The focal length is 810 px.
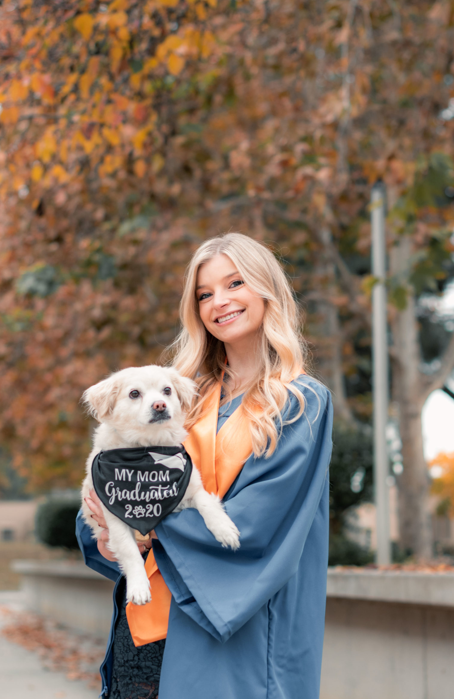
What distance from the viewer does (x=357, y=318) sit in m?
12.4

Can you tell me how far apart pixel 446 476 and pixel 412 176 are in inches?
635

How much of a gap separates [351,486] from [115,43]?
5.88 metres

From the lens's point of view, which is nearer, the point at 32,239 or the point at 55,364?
the point at 32,239

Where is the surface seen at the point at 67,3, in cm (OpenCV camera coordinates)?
(-109, -237, 553)

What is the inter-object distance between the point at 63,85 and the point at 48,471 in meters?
21.9

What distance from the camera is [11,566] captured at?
36502 mm

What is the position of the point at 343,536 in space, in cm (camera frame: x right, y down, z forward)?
(138, 222, 963)

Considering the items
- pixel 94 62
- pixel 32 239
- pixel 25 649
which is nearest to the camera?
pixel 94 62

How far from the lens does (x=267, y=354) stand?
2883 millimetres

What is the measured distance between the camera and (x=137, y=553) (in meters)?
2.61

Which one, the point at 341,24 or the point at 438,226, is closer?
the point at 341,24

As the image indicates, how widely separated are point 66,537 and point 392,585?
11.7 meters

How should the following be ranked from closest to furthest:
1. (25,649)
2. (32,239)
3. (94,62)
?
(94,62), (32,239), (25,649)

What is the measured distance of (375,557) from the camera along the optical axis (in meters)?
9.65

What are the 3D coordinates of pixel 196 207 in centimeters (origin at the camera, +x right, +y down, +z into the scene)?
(-46, -216, 1228)

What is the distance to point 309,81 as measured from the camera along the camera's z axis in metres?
11.0

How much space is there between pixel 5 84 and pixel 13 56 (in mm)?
857

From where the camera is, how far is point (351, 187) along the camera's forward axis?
35.3 ft

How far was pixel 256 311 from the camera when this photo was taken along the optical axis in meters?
2.89

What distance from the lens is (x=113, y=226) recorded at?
9471mm

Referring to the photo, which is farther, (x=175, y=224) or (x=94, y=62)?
(x=175, y=224)

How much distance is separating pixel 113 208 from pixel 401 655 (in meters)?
6.34
